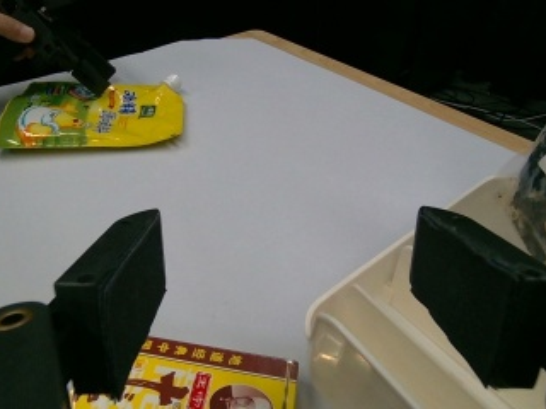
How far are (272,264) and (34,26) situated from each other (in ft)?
1.207

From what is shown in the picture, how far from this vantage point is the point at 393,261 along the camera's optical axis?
238 millimetres

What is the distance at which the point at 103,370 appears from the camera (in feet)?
0.217

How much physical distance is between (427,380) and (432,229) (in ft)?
0.398

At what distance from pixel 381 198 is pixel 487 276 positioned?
0.936 feet

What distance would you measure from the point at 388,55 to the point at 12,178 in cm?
155.8

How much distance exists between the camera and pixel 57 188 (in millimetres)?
349

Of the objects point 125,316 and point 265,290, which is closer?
point 125,316

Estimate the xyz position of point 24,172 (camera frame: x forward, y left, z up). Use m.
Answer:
(0.365, 0.253, 0.032)

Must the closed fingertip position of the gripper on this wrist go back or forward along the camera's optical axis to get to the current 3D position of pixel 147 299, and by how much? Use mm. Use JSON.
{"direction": "back", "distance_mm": 30}

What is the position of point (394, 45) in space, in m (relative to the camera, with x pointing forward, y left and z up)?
(1.551, -0.504, 0.661)

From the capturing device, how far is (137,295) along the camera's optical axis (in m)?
0.077

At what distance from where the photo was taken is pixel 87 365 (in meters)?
0.066

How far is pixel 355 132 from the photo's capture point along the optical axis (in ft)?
1.430

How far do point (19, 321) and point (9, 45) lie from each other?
46.6 centimetres

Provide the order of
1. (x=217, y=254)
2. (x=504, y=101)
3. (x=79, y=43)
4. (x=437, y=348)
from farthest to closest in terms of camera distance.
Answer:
(x=504, y=101)
(x=79, y=43)
(x=217, y=254)
(x=437, y=348)

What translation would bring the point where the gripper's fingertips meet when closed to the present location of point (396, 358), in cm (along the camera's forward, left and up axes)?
(7.6, -5.8, -7.1)

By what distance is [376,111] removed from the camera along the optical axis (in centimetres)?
47.3

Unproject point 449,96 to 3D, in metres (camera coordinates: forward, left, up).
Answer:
(1.945, -0.909, 0.560)

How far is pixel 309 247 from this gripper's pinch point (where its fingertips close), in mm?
196

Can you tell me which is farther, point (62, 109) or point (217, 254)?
point (62, 109)

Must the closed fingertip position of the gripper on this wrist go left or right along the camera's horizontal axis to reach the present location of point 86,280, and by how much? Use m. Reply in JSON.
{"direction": "left", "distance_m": 0.037}

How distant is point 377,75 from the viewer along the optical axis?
166.8cm

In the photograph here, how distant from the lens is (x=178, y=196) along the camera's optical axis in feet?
1.131

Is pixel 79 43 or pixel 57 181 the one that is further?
pixel 79 43

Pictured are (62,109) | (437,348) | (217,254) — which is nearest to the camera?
(437,348)

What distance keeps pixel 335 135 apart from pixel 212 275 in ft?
0.762
